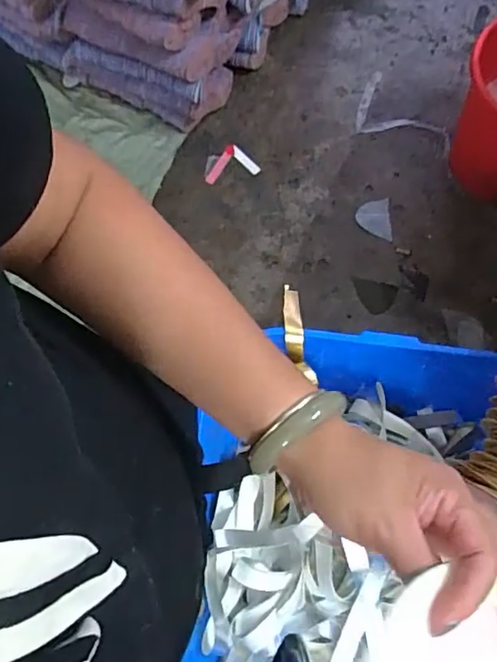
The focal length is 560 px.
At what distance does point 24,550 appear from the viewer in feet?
0.563

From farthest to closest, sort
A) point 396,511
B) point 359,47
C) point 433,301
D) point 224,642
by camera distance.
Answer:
point 359,47 > point 433,301 > point 224,642 > point 396,511

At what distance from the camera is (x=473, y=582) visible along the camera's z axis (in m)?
0.255

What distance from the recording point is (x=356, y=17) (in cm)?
177.4

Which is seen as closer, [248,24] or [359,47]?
[248,24]

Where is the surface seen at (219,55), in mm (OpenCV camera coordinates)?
(-76, -734, 1549)

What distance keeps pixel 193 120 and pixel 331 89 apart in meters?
0.432

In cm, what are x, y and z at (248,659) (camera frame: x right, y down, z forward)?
(0.1, 43.6, 72.2)

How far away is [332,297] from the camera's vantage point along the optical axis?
4.802 feet

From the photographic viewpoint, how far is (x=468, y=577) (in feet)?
0.842

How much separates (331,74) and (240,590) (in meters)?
1.504

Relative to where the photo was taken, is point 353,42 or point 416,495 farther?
point 353,42

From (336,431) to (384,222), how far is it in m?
1.337

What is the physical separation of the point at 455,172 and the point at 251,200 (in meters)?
0.555

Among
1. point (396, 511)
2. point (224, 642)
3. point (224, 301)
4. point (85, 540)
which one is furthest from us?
point (224, 642)

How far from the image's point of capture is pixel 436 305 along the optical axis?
1.435 metres

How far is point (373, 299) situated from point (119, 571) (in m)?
1.293

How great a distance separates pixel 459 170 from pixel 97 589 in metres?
1.539

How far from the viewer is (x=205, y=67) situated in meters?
1.510

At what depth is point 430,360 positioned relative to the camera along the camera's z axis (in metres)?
0.793

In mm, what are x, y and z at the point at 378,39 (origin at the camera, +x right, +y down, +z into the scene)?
(395, -878, 1743)

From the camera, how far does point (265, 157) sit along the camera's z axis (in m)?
1.632

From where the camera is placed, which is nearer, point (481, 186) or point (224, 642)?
point (224, 642)
